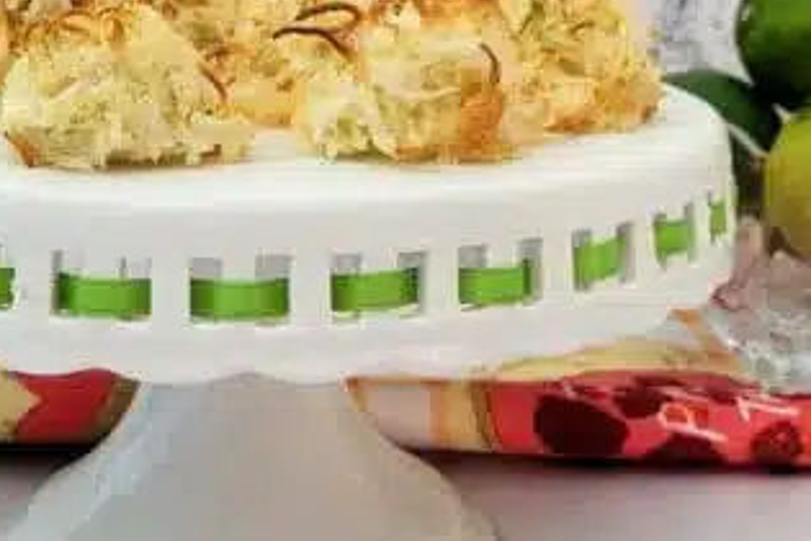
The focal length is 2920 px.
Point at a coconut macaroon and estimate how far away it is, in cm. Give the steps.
Pixel: (117, 94)
Edges: (9, 78), (251, 124)
Size in pixels = sqrt((251 - 9)^2 + (124 - 78)^2) = 246 px
Physical size ≈ 5.7 cm
Distance from the camera = focal length * physical size / size in pixels = 2920 * 5.7 / 246 = 67.7 cm
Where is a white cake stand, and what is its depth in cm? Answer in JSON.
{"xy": [238, 346], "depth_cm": 65.0}
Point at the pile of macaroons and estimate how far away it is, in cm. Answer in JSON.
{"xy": [248, 47], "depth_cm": 75.8}
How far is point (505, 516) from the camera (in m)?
0.847
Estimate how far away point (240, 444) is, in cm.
76.8
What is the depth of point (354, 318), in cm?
65.5
